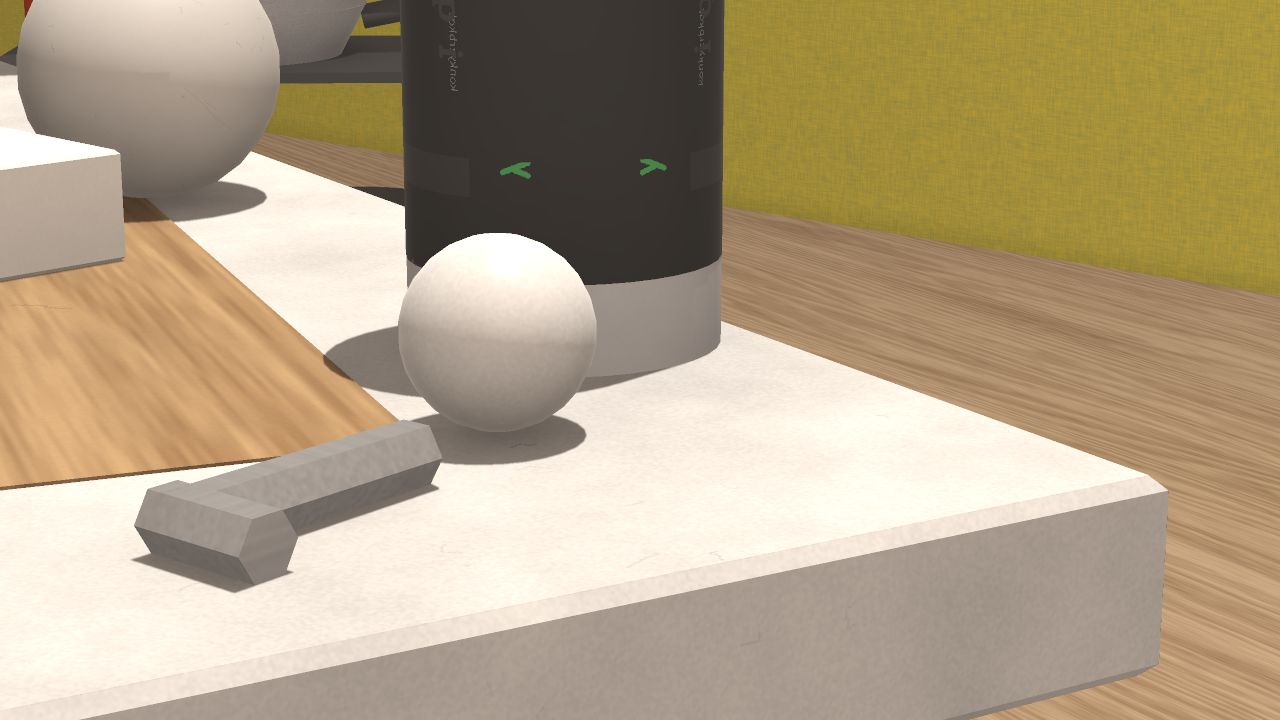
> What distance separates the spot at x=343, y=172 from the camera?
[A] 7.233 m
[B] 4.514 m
B
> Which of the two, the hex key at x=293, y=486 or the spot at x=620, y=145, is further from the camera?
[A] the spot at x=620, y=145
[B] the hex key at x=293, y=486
A
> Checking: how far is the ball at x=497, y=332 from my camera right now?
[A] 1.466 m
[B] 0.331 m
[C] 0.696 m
B
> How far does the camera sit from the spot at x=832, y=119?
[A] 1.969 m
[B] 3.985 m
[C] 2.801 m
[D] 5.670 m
B
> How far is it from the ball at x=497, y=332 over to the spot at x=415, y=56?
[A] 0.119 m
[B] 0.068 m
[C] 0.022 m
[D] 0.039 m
B
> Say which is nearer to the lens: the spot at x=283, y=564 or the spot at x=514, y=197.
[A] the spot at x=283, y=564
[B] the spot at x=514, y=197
A
